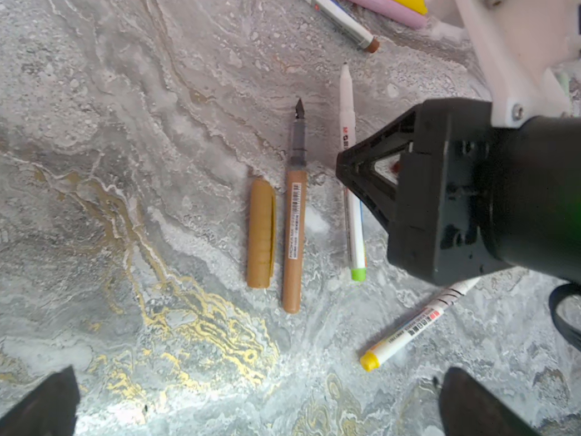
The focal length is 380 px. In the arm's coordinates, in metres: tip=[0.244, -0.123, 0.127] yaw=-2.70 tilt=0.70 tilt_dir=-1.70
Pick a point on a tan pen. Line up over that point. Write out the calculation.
Tan pen: at (293, 223)
Where the gripper would land: (164, 299)
Offset right in the image ~ 0.075 m
Offset up in the image ~ 0.037 m
Image right, in the arm's axes = (cos(yaw), sin(yaw)) = (cos(-2.70), sin(-2.70)) = (-0.904, -0.427)
Image up, in the arm's axes = (-sin(yaw), cos(yaw)) = (0.427, -0.904)
Move = offset right * image right + offset up * image up = 0.075 * (-0.904, -0.427) + 0.037 * (0.427, -0.904) = (-0.052, -0.065) m
New position = tip + move = (0.244, -0.123) + (-0.052, -0.065) = (0.192, -0.188) m
Distance to move = sqrt((-0.052)**2 + (-0.065)**2) = 0.083 m
Lined up before the move (within 0.02 m)? 0.083 >= 0.02, so no
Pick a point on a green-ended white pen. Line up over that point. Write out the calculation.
Green-ended white pen: at (354, 223)
Where the gripper would land: (164, 299)
Offset right in the image ~ 0.123 m
Offset up in the image ~ 0.036 m
Image right, in the arm's axes = (cos(yaw), sin(yaw)) = (cos(-2.70), sin(-2.70)) = (-0.904, -0.427)
Image up, in the arm's axes = (-sin(yaw), cos(yaw)) = (0.427, -0.904)
Move = offset right * image right + offset up * image up = 0.123 * (-0.904, -0.427) + 0.036 * (0.427, -0.904) = (-0.096, -0.085) m
New position = tip + move = (0.244, -0.123) + (-0.096, -0.085) = (0.148, -0.208) m
Distance to move = sqrt((-0.096)**2 + (-0.085)**2) = 0.128 m
Lined up before the move (within 0.02 m)? 0.128 >= 0.02, so no
